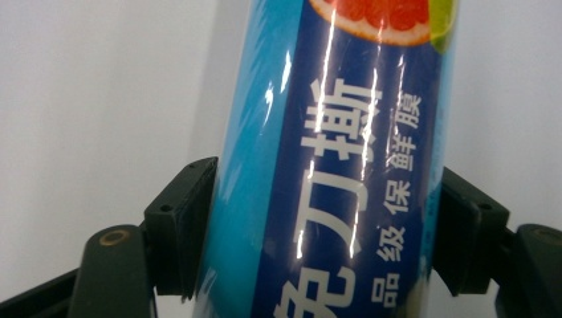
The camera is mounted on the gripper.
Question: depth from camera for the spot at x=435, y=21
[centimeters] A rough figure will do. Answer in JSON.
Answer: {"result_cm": 5}

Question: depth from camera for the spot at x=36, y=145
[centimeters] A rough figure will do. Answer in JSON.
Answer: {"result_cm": 13}

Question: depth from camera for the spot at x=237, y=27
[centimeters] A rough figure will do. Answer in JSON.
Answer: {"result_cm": 12}

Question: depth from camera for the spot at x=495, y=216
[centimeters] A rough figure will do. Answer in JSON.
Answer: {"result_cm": 6}

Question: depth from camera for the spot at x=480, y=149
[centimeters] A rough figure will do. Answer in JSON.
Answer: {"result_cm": 11}

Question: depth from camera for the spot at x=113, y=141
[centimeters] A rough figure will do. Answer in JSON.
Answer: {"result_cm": 12}

